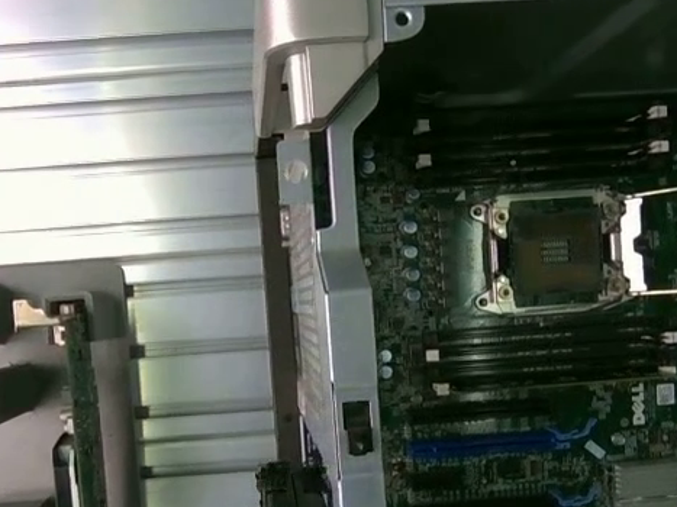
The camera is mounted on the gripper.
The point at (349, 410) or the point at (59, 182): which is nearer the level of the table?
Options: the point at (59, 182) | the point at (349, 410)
the point at (59, 182)
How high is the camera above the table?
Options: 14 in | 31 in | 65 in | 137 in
14 in
